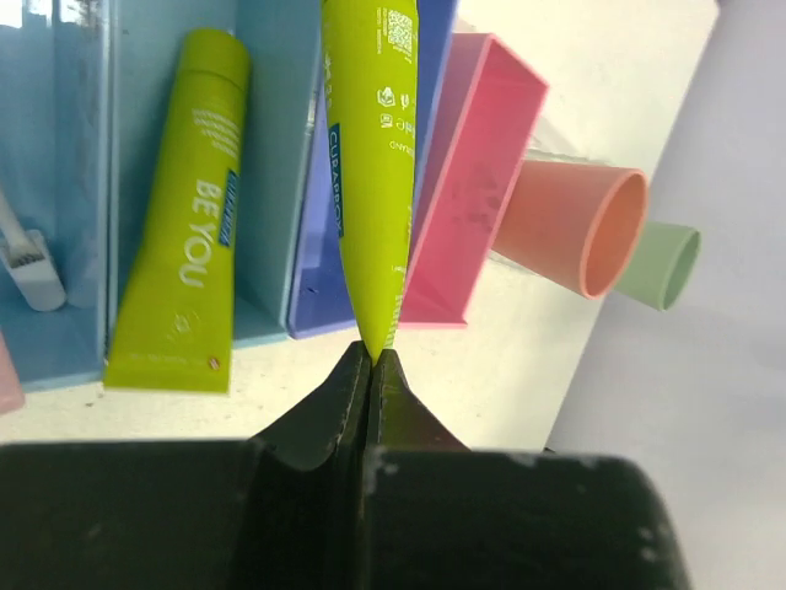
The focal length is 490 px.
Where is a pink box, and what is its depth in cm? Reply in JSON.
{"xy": [493, 95], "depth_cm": 32.2}
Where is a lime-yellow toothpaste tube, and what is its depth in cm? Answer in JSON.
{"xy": [173, 332], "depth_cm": 17.9}
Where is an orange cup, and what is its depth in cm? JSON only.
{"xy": [571, 226], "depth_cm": 29.1}
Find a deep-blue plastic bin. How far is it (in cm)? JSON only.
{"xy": [321, 307], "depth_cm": 26.3}
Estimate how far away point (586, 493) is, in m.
0.031
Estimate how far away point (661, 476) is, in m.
0.718
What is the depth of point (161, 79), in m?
0.211
